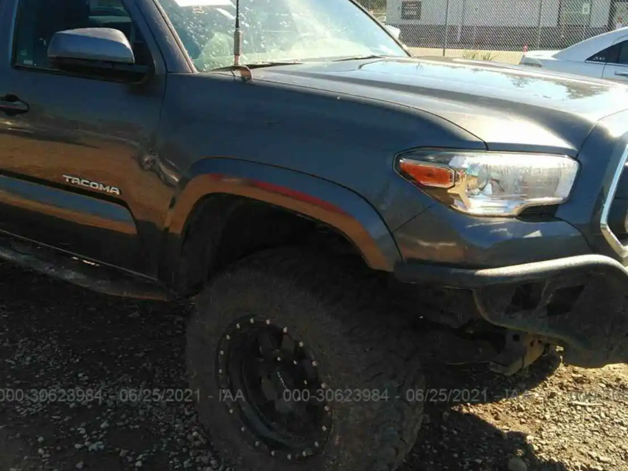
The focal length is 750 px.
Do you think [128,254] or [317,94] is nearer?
[317,94]

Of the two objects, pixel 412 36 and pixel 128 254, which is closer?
pixel 128 254

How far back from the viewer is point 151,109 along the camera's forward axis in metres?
2.91

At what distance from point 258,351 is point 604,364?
1.20m

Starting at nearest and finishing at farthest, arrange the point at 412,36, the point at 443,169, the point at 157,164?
the point at 443,169
the point at 157,164
the point at 412,36

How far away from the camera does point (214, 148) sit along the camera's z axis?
2.70 metres

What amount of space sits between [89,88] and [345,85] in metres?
1.14

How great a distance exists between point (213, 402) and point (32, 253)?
134 centimetres

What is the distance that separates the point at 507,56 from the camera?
72.5ft

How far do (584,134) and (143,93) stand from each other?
5.42 ft

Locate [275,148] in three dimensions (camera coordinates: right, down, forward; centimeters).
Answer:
(-13, -30, 255)

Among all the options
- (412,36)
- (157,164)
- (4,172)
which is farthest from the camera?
(412,36)

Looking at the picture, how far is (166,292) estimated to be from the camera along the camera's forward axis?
3100 mm

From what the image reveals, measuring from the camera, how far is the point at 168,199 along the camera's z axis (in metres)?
2.87

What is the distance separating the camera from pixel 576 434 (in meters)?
3.37

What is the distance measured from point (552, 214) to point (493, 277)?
1.11 feet

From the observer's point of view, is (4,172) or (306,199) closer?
(306,199)

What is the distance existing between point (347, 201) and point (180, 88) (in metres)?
0.93

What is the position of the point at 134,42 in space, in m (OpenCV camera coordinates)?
(-0.75, -0.80, 3.03)

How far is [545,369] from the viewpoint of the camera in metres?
3.59

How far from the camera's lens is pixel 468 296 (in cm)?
240

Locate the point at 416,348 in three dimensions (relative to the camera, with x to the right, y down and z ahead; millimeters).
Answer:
(341, 378, 2568)

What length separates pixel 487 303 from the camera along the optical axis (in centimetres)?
231
